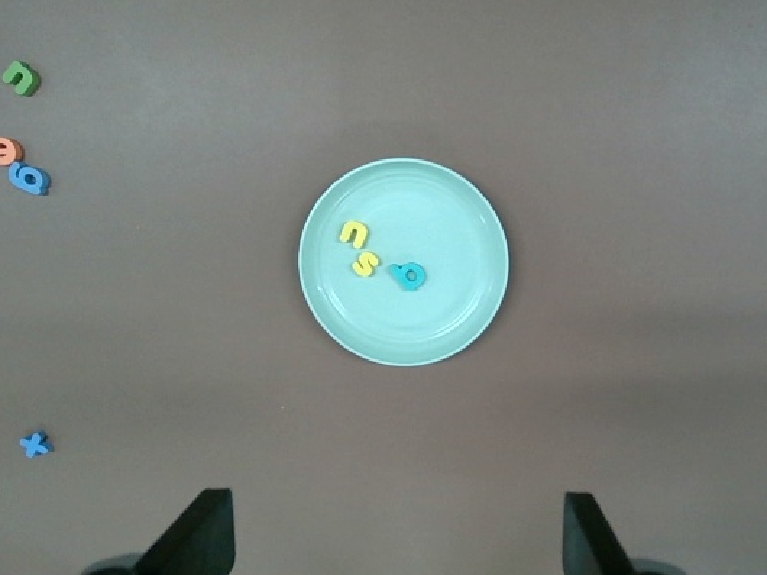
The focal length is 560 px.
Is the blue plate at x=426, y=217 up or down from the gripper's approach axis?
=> Up.
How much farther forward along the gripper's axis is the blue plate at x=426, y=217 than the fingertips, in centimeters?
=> 38.7 cm.
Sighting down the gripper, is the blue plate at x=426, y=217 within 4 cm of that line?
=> No.
